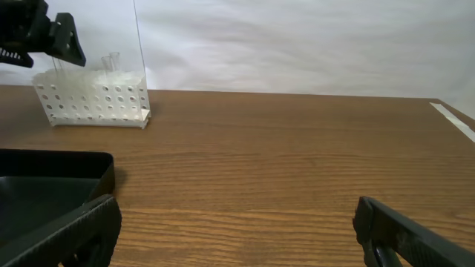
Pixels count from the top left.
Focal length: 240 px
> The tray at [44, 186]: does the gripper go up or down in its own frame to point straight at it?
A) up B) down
B) down
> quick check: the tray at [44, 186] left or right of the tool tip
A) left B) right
A) left
